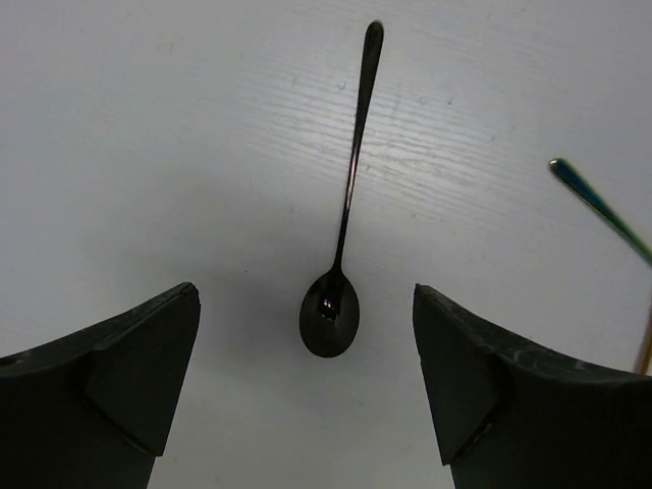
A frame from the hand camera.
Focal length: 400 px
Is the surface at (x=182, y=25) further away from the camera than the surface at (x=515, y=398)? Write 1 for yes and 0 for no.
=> 1
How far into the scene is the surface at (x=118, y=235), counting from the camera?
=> 26.9cm
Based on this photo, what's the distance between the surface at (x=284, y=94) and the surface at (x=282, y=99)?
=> 0.3cm
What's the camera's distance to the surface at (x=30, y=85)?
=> 25.5cm
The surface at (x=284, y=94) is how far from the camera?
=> 24.9cm
